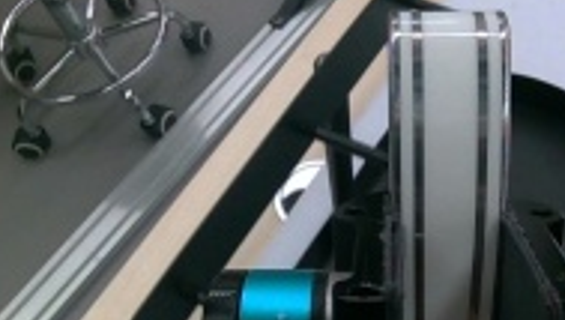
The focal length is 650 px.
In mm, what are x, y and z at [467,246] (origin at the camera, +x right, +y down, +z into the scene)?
(27, 12, 90)

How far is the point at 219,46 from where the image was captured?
4.593 ft

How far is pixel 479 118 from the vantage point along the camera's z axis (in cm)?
8.8

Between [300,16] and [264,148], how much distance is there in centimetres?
122.2

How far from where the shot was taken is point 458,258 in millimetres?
90

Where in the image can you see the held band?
[449, 237]

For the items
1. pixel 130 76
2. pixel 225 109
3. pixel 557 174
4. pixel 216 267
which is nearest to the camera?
pixel 216 267

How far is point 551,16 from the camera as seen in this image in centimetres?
46.6

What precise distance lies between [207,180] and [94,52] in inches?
34.21

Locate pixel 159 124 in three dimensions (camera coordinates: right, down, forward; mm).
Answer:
(-223, -64, 1275)

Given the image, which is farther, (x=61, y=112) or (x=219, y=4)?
(x=219, y=4)

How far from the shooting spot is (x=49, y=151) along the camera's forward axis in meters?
1.329

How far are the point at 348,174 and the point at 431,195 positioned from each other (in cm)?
22.1

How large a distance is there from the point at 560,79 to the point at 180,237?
28.2 centimetres

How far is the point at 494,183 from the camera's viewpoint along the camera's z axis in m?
0.089

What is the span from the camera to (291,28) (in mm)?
1384

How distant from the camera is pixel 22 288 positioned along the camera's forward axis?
1181 millimetres
